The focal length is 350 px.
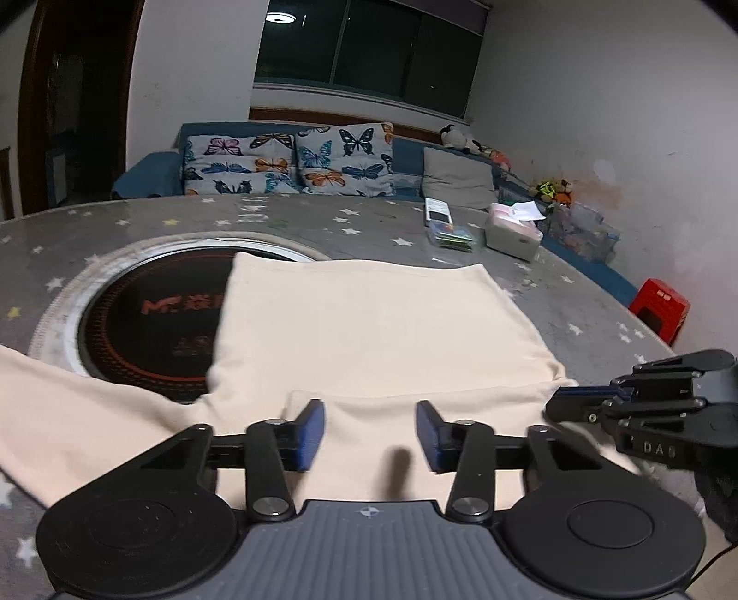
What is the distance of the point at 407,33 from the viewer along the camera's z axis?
2.200m

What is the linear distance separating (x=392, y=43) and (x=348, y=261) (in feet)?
9.958

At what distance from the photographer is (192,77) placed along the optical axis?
139.4 cm

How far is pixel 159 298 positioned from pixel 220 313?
0.218 feet

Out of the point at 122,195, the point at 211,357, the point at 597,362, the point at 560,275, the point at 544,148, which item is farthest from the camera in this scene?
the point at 544,148

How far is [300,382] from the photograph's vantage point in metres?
0.213

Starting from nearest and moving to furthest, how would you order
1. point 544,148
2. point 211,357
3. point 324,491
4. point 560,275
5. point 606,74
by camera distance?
point 324,491, point 211,357, point 560,275, point 606,74, point 544,148

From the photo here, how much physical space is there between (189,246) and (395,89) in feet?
9.810

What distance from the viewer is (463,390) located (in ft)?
0.711

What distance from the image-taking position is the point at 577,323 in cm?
36.8

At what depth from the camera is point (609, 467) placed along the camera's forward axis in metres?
0.062

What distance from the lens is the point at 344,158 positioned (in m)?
1.839

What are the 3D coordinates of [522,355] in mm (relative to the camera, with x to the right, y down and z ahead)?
(130, 27, 274)

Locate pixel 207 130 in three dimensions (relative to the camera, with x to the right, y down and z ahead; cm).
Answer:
(-92.1, -108.6, 153.9)

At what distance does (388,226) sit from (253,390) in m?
0.372

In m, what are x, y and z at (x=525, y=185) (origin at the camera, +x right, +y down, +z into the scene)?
(1.201, -1.080, 2.324)

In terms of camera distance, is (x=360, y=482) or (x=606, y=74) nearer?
(x=360, y=482)

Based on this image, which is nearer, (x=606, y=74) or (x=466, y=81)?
(x=606, y=74)

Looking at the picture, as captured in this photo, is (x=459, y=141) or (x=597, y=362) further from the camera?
(x=459, y=141)

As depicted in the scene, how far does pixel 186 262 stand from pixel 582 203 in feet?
8.081

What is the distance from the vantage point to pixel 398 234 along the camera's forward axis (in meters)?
0.481

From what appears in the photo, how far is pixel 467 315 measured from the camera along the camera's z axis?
31.4 centimetres

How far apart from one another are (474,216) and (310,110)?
2104 mm
